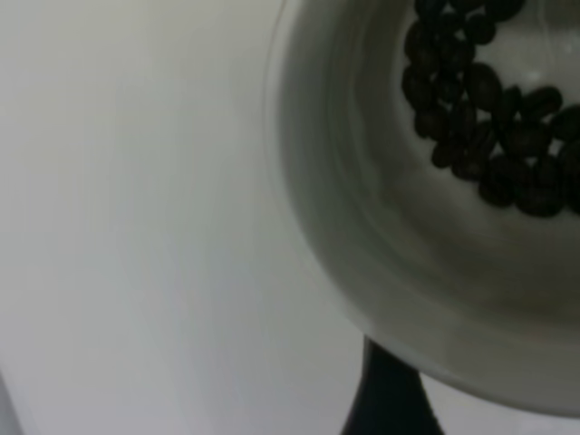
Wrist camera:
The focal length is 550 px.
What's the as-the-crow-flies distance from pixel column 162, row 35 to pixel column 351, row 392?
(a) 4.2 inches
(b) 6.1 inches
(b)

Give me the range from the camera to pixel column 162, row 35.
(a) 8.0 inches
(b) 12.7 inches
(a)

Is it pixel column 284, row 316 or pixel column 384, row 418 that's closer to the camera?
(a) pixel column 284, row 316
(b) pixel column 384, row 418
(b)

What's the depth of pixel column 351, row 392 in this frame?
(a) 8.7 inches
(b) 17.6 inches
(a)

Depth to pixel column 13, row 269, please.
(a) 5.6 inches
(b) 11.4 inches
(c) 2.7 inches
(b)

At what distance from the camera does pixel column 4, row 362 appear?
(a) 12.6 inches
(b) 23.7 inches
(a)

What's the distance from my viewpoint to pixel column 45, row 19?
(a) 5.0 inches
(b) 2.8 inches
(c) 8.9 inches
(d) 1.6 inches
(c)

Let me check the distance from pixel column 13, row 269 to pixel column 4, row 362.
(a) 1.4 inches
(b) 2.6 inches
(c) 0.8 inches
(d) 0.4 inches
(b)

